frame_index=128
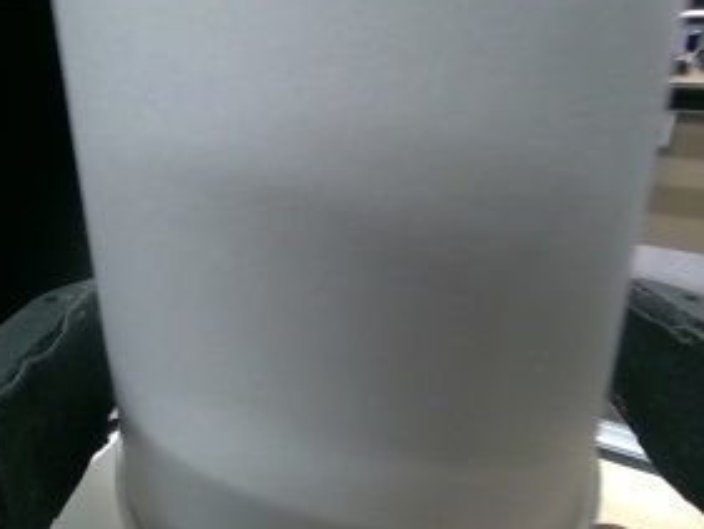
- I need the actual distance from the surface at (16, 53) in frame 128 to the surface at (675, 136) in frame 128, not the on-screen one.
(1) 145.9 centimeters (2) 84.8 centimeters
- 1
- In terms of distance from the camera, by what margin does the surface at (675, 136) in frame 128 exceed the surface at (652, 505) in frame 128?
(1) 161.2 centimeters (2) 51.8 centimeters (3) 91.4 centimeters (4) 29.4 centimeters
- 3
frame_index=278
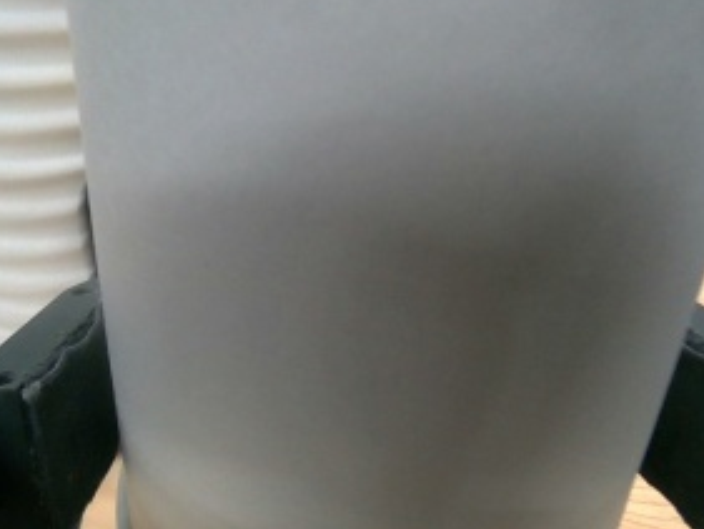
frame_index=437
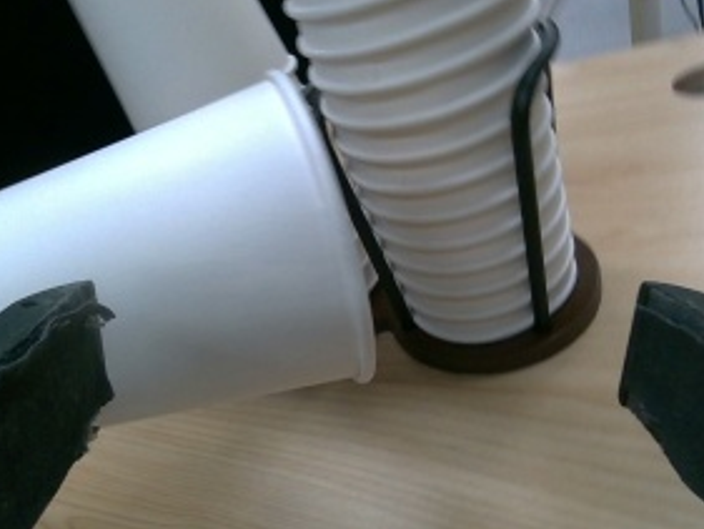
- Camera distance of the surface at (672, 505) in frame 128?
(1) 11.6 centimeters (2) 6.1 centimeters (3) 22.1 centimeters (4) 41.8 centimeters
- 4
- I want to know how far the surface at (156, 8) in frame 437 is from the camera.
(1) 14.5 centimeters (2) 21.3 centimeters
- 2
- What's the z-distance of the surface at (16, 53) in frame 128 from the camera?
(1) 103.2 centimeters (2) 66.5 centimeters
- 1
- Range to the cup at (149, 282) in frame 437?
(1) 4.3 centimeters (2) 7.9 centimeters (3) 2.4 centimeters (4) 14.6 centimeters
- 4
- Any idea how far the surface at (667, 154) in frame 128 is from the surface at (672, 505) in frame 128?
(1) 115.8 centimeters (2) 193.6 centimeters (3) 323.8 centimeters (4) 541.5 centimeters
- 1
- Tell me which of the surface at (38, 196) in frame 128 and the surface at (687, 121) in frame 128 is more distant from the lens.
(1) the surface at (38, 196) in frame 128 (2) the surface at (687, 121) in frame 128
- 2
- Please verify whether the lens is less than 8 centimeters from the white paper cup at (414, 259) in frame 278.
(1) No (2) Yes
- 2
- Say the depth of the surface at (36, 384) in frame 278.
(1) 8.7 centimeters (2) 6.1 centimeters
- 2
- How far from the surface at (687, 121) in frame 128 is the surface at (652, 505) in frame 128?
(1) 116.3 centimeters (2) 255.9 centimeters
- 1
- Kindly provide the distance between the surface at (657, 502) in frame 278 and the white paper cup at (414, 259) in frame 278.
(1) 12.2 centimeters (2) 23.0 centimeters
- 2
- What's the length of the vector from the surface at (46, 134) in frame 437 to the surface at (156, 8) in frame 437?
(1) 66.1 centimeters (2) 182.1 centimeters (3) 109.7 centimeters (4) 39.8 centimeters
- 3
